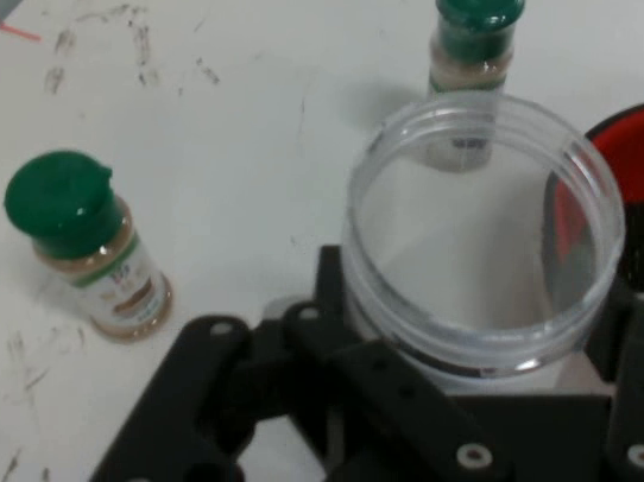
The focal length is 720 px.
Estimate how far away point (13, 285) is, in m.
0.35
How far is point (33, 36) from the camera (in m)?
0.45
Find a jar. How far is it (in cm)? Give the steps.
Location: (62, 202)
Edge pixels: (55, 271), (131, 216)
Size in the image = √((131 − 55)² + (271 − 216)²) = 94 px
Actual size ≈ 3.4 cm
Depth = focal length × actual size / size in the image = 720 × 3.4 / 94 = 26.0 cm
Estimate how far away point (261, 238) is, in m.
0.36
